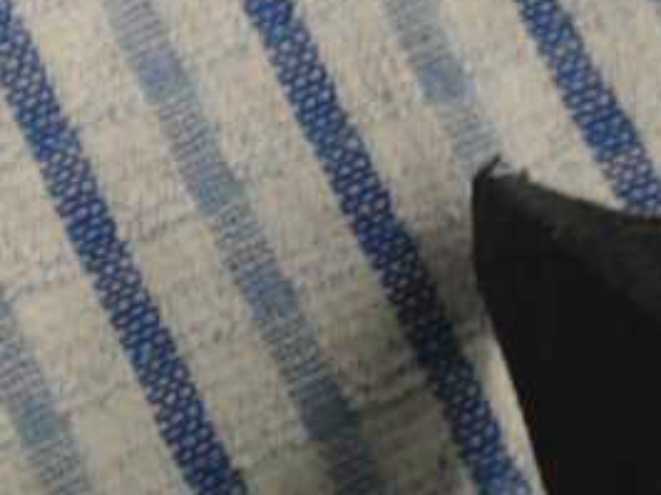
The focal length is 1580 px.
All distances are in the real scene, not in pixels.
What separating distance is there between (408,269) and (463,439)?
2.0cm

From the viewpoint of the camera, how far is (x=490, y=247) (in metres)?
0.158

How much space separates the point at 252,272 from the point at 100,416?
2.3 centimetres

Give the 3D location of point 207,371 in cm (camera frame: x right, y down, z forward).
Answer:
(-1.4, 1.4, 17.6)

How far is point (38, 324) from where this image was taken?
0.568 feet

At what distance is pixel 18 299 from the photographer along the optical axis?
173mm

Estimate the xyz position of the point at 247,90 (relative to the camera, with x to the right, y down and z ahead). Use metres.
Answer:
(-0.009, -0.018, 0.179)

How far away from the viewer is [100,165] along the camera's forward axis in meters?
0.175

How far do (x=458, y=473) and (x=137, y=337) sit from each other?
0.039m

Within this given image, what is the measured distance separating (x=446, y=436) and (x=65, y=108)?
5.6cm

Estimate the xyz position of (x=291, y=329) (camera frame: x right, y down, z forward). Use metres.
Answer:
(-0.004, 0.009, 0.177)

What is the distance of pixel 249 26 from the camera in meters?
0.180

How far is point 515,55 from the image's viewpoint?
0.185m

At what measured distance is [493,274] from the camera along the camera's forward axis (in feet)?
0.520

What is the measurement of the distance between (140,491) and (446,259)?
0.043m

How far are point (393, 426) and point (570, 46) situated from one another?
0.049 metres

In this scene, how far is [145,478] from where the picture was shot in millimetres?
174

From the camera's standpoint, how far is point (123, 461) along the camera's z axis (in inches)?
6.85
